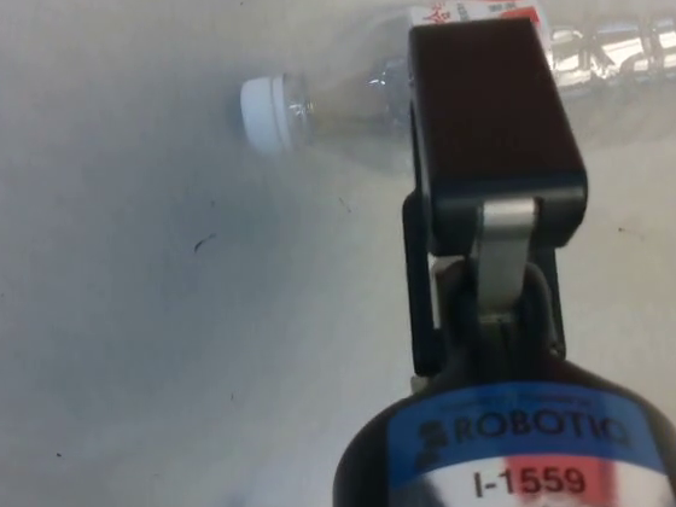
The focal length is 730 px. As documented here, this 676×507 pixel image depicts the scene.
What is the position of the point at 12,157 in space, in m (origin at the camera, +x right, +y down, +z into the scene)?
(-0.157, -0.046, 0.363)

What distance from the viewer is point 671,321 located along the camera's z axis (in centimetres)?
44.7

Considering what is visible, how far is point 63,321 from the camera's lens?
431mm

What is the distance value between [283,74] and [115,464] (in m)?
0.328

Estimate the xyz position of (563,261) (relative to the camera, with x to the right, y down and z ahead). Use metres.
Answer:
(0.127, 0.004, 0.413)

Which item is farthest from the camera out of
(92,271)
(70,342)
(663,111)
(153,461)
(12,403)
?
(153,461)

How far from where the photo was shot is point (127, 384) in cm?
46.6

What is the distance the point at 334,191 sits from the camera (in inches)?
14.95

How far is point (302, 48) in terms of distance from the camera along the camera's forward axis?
33.2 centimetres

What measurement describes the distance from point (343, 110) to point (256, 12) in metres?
0.060

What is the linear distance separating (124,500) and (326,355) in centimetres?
20.9

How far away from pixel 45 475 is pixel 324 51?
0.367 metres

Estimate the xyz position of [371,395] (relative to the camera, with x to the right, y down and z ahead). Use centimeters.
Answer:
(2.2, 9.3, 48.0)

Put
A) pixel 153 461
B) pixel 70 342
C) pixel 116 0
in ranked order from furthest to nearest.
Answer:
pixel 153 461 > pixel 70 342 > pixel 116 0

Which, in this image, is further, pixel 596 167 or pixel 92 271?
pixel 92 271

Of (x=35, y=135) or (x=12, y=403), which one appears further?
(x=12, y=403)

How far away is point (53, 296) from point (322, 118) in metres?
0.188

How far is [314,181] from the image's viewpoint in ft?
1.233

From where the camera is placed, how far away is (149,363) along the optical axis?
0.455 metres

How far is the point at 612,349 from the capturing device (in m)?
0.461

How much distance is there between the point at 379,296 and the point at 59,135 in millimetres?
189

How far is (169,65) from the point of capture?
0.336 meters
